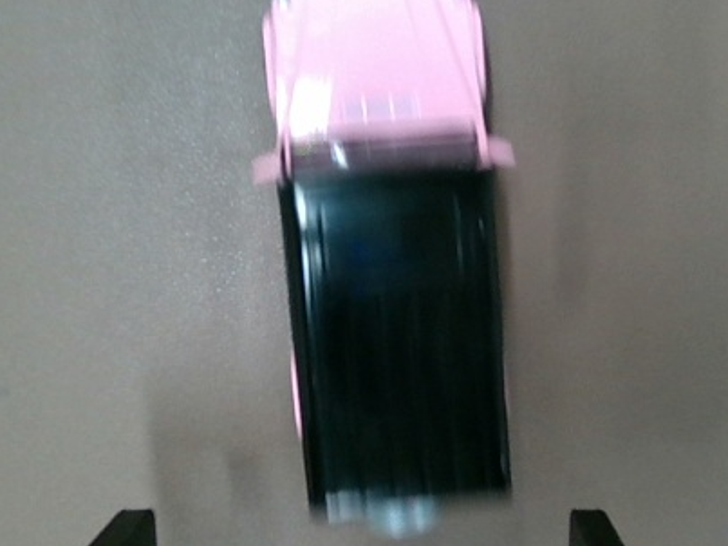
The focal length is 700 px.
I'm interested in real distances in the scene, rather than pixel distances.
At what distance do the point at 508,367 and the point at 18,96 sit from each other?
142 millimetres

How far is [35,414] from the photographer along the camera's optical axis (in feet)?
0.61

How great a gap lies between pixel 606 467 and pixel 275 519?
9.0cm

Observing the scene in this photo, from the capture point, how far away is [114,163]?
179mm

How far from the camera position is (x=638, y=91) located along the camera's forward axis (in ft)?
0.57

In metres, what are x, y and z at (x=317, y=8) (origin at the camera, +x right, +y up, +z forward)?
(-0.011, 0.063, 0.167)

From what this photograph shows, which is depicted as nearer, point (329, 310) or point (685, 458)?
point (329, 310)

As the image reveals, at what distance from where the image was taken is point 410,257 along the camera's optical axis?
0.16 meters

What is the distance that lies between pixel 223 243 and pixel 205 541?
0.08 metres

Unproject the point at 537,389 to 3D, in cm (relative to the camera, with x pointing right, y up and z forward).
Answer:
(4.6, -3.1, 18.4)

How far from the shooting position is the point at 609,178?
17.8 centimetres

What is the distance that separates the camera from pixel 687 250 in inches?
7.06

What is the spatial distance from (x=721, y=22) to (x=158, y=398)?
0.575 feet

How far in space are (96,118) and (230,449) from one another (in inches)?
3.58

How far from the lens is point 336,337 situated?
15.7 centimetres

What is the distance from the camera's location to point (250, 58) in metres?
0.17

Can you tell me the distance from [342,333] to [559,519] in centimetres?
8.4

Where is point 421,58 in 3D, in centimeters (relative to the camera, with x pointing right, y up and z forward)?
(1.4, 5.1, 16.6)

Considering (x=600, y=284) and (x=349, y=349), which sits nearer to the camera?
(x=349, y=349)

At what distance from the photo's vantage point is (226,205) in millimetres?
180

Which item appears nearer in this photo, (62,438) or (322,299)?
(322,299)
